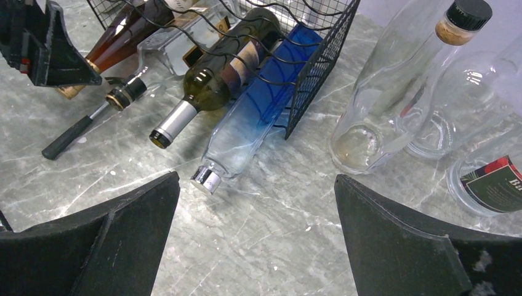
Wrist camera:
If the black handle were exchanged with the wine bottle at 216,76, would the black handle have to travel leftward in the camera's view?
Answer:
no
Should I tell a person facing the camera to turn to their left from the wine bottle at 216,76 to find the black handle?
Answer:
no
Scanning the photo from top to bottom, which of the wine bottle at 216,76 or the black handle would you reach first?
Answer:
the wine bottle
